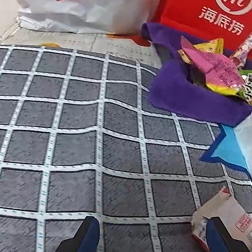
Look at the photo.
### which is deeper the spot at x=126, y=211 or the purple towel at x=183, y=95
the purple towel at x=183, y=95

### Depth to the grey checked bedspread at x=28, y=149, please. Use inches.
6.3 in

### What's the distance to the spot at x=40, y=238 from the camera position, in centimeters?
11.5 cm

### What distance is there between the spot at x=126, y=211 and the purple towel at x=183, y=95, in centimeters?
13.9 cm

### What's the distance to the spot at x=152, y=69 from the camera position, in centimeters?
28.3 cm

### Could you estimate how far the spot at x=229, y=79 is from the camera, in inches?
9.0 in

